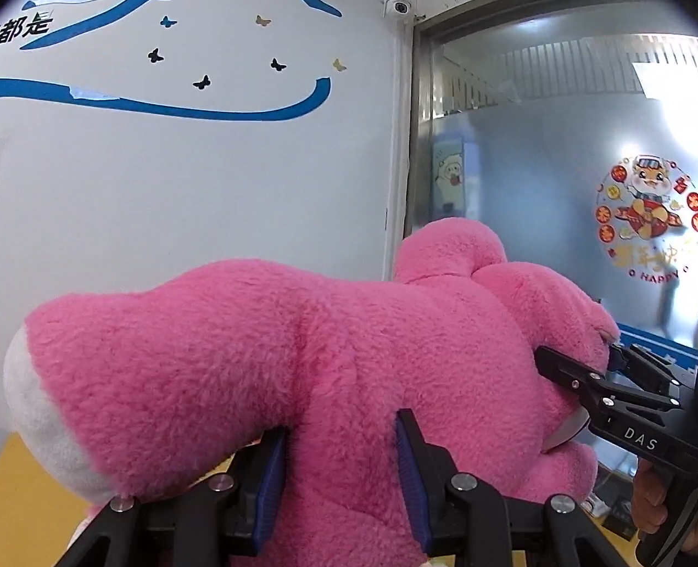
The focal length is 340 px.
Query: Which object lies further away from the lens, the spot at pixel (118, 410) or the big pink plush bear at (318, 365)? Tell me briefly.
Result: It would be the big pink plush bear at (318, 365).
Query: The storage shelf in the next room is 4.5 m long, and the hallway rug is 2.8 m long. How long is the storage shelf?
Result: The storage shelf is 4.5 m long.
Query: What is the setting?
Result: It is an indoor room with a decorated white wall and a frosted glass panel.
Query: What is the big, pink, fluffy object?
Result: It is a plush stuffed animal.
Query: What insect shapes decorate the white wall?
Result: Butterflies
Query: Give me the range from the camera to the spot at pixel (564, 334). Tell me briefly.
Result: Roughly 163mm from the viewpoint.
